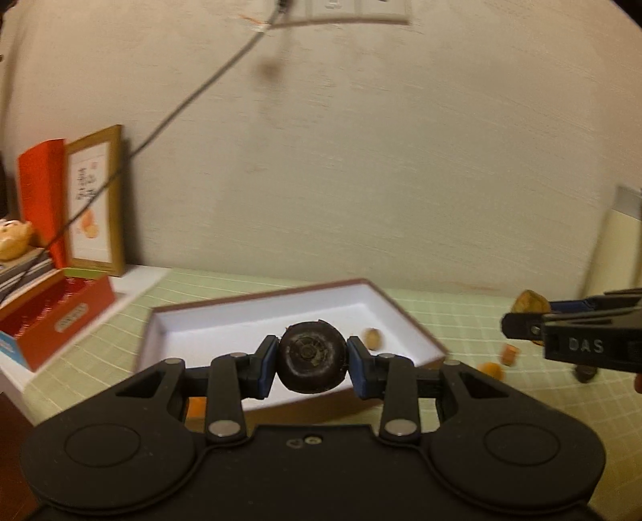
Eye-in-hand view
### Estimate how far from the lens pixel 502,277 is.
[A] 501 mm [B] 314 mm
A

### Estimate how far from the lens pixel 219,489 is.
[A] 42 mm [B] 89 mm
A

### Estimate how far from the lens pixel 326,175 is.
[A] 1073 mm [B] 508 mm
B

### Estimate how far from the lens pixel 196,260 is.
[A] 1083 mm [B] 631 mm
B

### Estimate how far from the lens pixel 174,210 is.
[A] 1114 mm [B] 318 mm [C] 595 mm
C

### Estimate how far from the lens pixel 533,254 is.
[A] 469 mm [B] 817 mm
A

